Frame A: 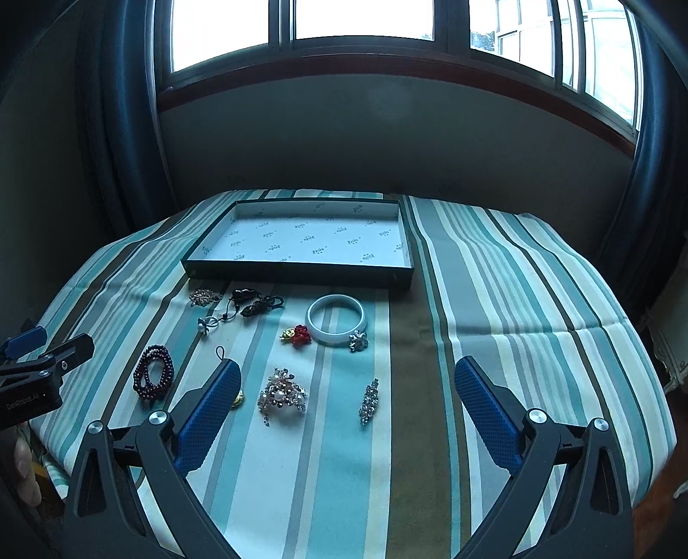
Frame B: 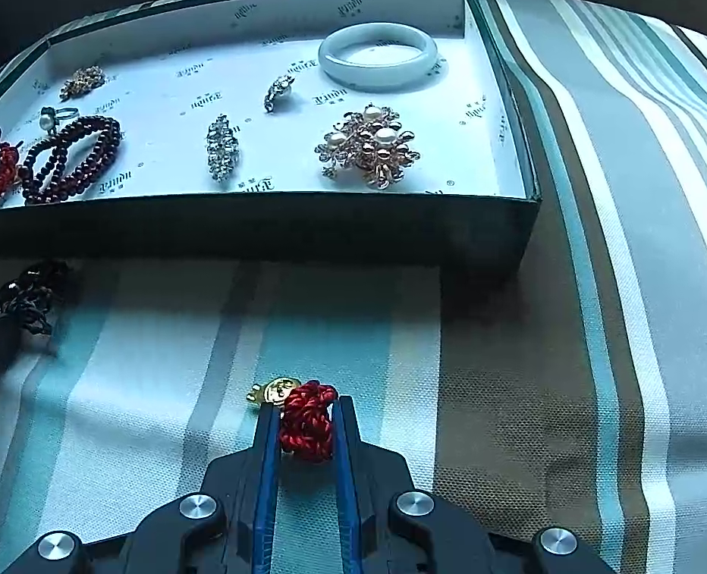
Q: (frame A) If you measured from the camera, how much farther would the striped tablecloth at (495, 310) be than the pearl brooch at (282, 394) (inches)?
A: 3.8 inches
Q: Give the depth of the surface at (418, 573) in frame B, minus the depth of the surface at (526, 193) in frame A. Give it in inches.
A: -26.9 inches
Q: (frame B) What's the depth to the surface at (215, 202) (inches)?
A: 5.6 inches
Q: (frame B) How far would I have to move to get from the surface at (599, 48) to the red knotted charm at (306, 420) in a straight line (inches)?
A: 14.0 inches
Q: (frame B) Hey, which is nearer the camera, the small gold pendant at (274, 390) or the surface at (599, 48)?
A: The small gold pendant at (274, 390)
